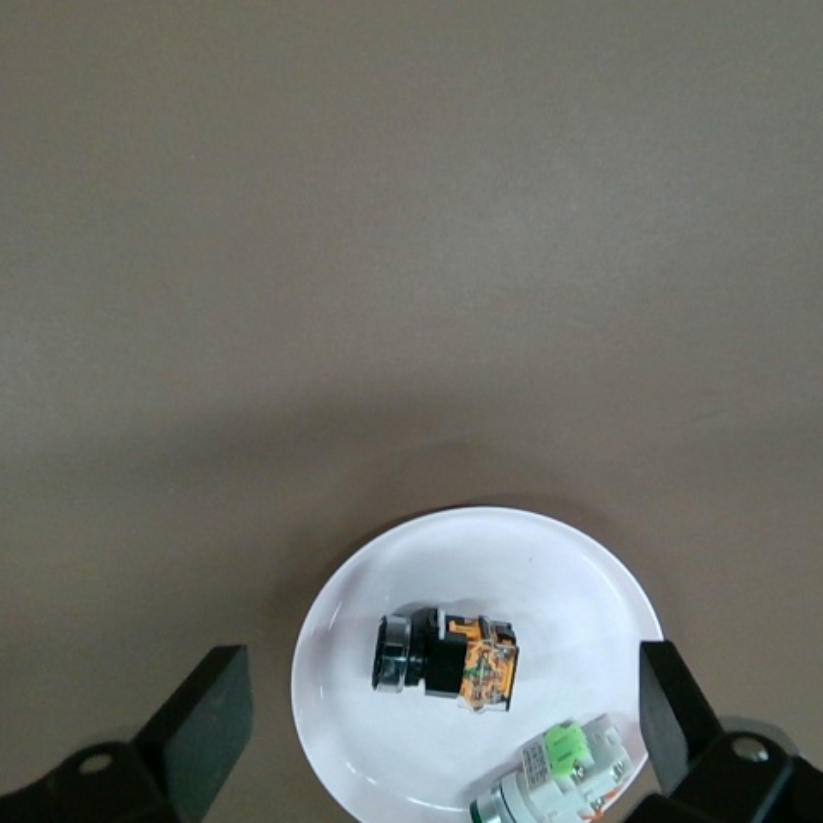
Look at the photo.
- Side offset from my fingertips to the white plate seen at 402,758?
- 32 mm left
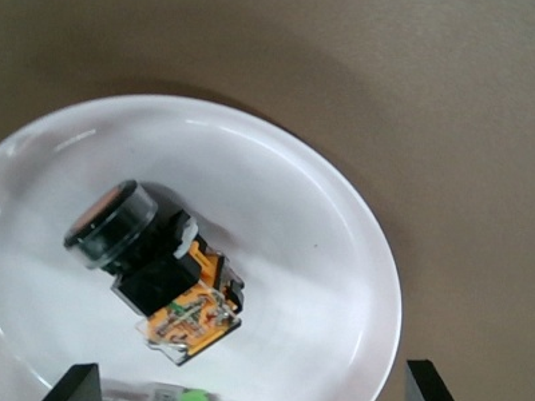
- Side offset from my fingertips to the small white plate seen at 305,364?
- 20 mm right
